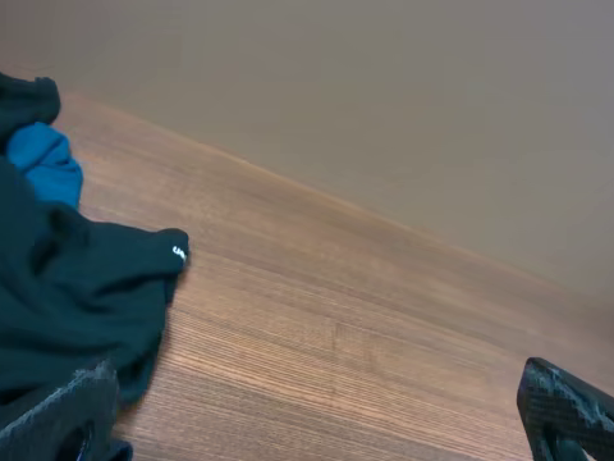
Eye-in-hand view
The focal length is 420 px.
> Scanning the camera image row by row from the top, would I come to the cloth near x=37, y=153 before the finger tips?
yes
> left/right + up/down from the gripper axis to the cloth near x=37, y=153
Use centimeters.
26.8 centimeters left / 3.3 centimeters down
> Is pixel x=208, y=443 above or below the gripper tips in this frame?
below
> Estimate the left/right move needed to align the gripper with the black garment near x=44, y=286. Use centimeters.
18.0 centimeters left
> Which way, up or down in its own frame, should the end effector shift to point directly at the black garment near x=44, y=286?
down
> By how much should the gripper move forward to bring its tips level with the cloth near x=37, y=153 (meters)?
0.309 meters
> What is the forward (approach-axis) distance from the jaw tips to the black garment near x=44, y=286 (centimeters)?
15.4 centimeters
